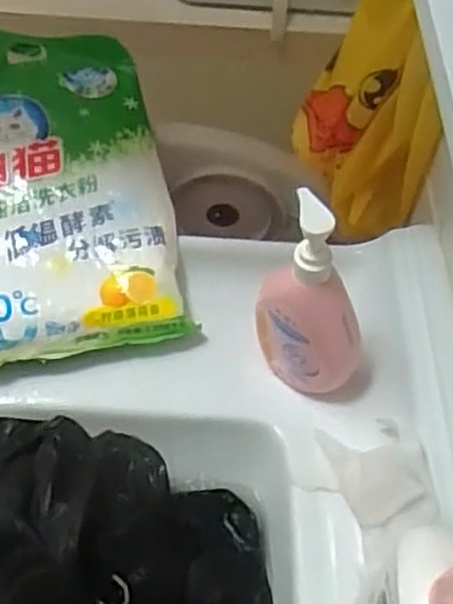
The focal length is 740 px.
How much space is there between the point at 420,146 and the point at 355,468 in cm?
30.7

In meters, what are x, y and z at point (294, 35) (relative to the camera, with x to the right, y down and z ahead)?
(0.078, -0.307, 0.838)

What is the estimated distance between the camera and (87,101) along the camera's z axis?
67.4cm

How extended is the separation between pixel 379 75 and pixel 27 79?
1.042 feet

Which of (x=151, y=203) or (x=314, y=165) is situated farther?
(x=314, y=165)

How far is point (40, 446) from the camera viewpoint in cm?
54.2

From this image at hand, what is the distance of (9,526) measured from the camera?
0.51 metres

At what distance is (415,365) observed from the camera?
0.60 metres

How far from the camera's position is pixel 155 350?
24.74 inches

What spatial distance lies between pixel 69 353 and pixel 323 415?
213 mm

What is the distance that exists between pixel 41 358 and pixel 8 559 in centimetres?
15.9

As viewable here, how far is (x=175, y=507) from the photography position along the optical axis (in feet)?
1.87

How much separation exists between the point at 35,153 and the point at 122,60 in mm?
137

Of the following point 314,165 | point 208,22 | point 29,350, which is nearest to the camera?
point 29,350

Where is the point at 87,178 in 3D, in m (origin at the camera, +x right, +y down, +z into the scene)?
(-0.122, -0.109, 0.646)

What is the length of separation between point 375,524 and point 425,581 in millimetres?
112

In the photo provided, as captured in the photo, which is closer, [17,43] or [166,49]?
[17,43]

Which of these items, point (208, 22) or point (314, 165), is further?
point (208, 22)

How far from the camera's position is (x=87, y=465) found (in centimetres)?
54.1

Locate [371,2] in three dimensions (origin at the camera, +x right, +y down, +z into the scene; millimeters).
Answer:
(131, -271, 657)

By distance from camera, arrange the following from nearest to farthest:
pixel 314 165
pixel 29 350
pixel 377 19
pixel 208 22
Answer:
pixel 29 350 → pixel 377 19 → pixel 314 165 → pixel 208 22

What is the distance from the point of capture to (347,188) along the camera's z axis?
74.1 centimetres

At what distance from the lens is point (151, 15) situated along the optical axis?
857mm
